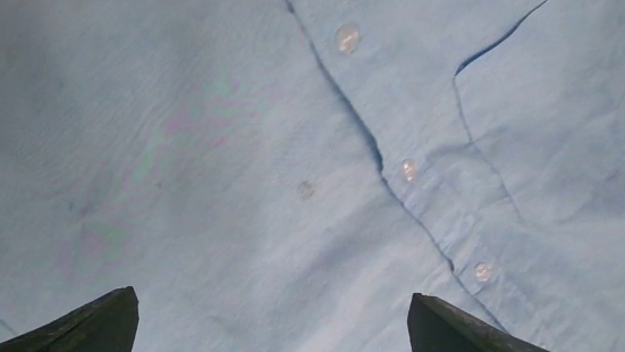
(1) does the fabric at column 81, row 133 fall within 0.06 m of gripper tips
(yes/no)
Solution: No
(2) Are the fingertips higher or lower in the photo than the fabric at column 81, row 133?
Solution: Lower
